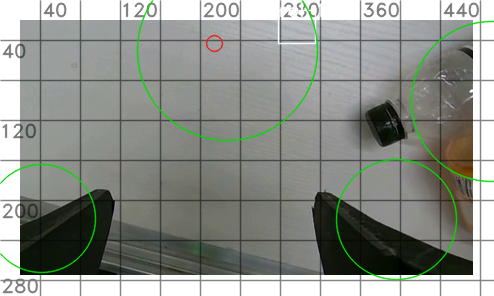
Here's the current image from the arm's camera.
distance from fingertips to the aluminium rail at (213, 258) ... 20.7 centimetres
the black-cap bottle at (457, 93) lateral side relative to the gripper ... right
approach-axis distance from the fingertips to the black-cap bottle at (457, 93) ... 10.0 centimetres
